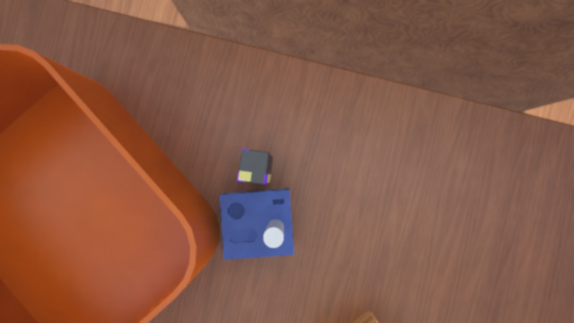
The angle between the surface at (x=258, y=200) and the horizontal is 0°.
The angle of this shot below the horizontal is 88°.
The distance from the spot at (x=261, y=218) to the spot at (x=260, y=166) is 79 millimeters.
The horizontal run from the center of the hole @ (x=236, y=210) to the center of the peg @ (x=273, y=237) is 46 millimeters.
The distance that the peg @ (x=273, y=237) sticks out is 63 millimeters.
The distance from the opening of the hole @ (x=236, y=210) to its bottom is 8 millimeters.
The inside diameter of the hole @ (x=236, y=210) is 18 millimeters.
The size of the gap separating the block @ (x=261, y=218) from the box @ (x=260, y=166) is 9 millimeters.
